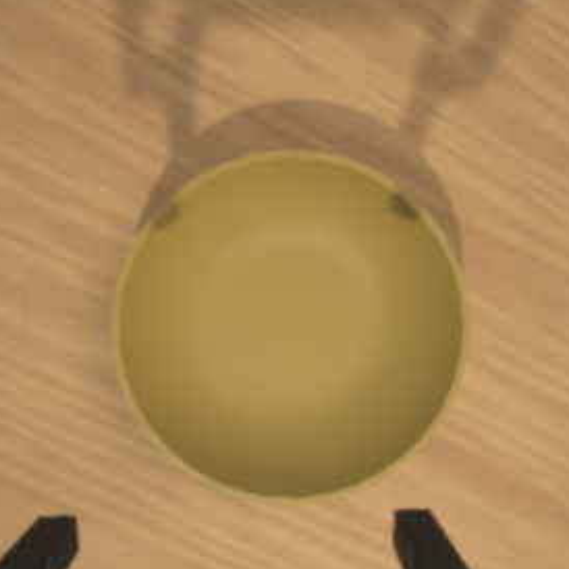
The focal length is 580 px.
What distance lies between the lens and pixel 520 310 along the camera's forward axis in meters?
0.27

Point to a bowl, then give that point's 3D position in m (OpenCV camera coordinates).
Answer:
(289, 327), at (0.003, 0.020, 0.264)

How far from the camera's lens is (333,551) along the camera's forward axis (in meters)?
0.28

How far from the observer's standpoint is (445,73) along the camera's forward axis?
0.861ft

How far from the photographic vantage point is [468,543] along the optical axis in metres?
0.28

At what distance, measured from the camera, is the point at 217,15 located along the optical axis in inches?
10.11

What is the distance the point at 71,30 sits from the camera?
25.5cm

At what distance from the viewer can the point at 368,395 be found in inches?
10.33
